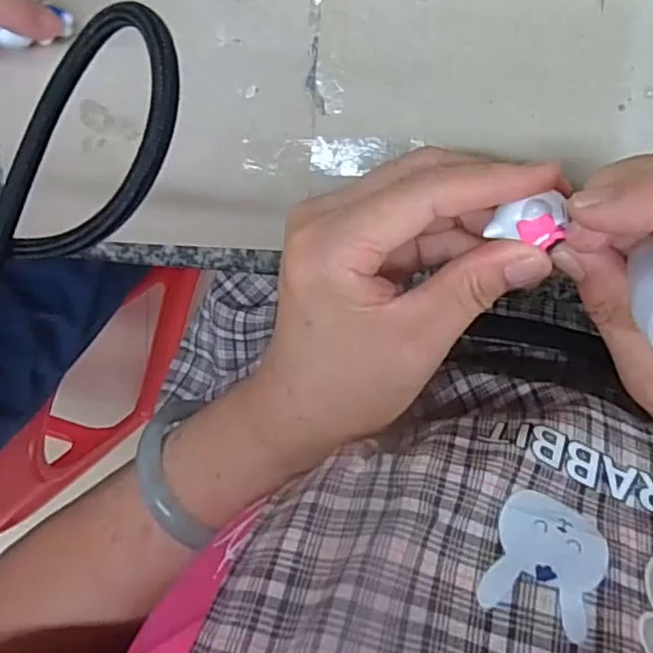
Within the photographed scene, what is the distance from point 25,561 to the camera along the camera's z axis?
0.30m

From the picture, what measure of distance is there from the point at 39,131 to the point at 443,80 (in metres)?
0.16

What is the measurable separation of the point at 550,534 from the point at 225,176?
0.19 metres

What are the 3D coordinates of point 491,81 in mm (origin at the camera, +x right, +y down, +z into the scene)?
(69, -103, 243)

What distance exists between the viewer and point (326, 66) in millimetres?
251

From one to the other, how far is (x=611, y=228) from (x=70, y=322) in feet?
1.52

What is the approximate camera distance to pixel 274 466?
240 millimetres

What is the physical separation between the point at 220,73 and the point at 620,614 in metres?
0.24

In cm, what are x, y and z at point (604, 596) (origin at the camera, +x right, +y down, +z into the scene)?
(7.9, 7.3, 18.7)

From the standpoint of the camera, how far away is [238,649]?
187mm

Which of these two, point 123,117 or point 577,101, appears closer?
point 577,101

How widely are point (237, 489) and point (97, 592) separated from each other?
0.258 feet

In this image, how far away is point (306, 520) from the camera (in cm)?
20.3

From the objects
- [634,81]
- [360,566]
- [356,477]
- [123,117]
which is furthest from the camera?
[123,117]

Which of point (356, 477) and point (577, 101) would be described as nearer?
point (356, 477)

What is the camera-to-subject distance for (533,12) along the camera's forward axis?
0.759 ft

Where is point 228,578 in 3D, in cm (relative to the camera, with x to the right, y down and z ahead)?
(-2.8, 7.1, 20.4)

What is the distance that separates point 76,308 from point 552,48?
0.42 metres

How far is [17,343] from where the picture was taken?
19.67 inches

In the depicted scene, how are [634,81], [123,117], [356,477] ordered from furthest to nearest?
1. [123,117]
2. [634,81]
3. [356,477]

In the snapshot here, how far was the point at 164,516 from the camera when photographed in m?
0.26

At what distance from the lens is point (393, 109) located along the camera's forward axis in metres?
0.25
